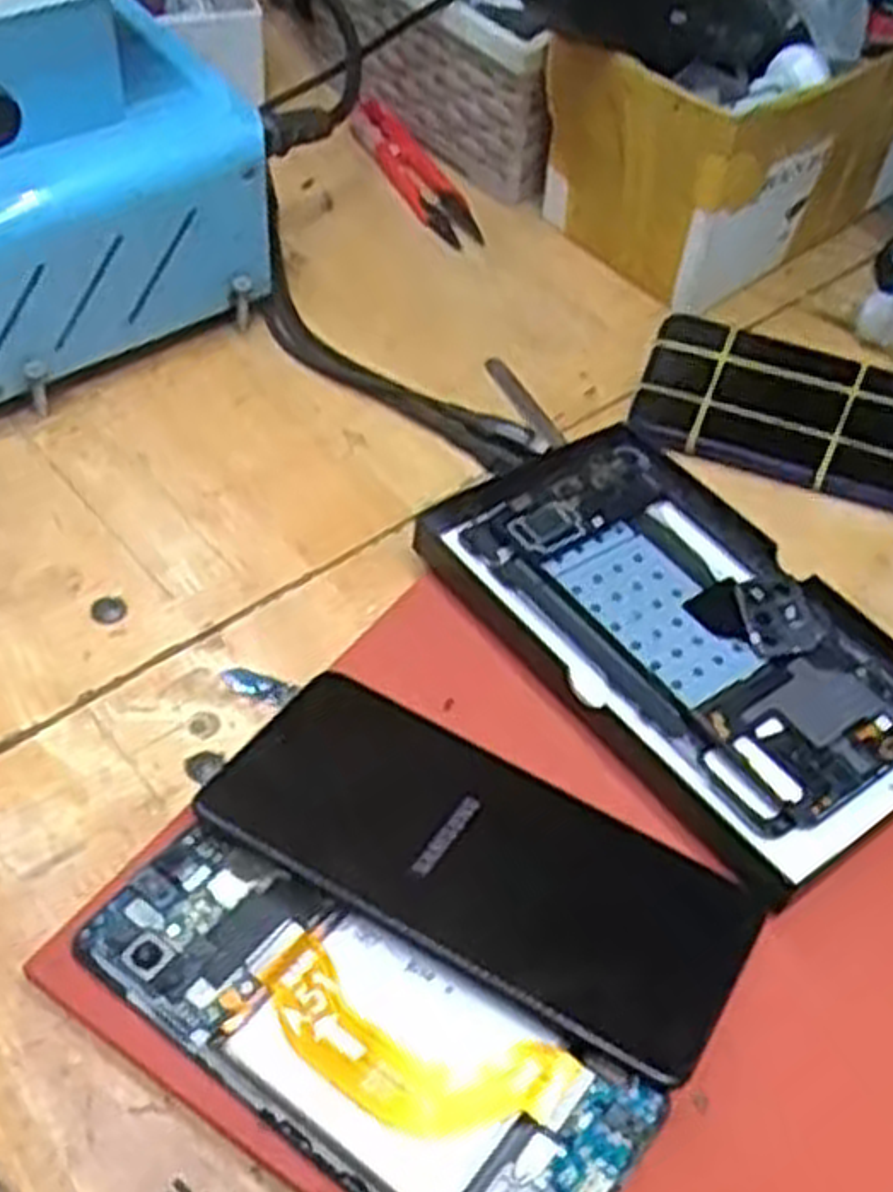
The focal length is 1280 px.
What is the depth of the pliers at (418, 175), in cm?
57.3
